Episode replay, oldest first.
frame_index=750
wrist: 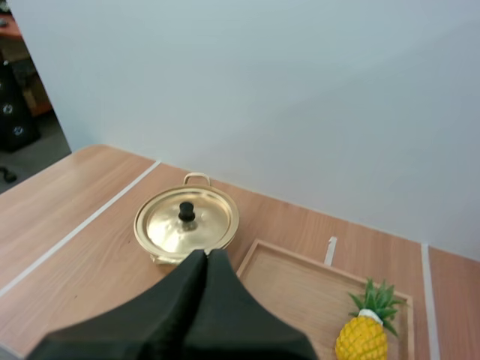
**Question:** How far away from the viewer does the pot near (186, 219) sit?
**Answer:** Approximately 443 mm.

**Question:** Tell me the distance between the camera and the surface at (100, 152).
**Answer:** Approximately 694 mm.

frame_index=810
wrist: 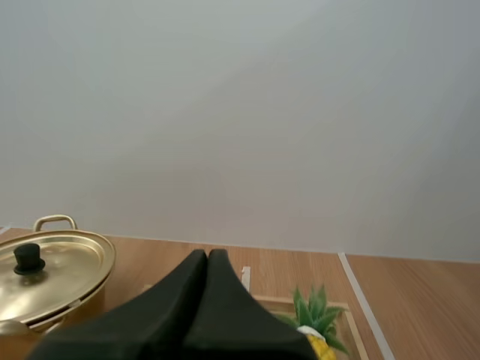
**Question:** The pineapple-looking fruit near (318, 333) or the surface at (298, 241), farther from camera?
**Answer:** The surface at (298, 241).

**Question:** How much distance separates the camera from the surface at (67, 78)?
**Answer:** Approximately 433 mm.

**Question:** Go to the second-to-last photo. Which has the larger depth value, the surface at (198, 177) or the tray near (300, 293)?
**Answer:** The surface at (198, 177).

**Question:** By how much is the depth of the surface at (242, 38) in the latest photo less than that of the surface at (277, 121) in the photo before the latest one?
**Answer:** 144 mm.

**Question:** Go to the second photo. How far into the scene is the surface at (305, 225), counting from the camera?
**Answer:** Approximately 500 mm.

